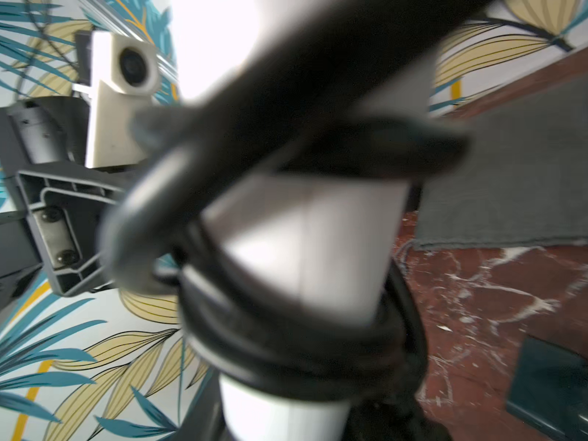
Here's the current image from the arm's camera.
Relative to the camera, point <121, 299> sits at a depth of 21.8 in.
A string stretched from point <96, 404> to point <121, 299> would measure 7.8 in.
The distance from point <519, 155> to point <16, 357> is 36.0 in.
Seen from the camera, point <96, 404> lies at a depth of 19.9 in.
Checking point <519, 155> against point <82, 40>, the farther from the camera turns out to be point <519, 155>.
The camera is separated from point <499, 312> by 11.9 in.
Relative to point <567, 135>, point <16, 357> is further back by 4.0 in.
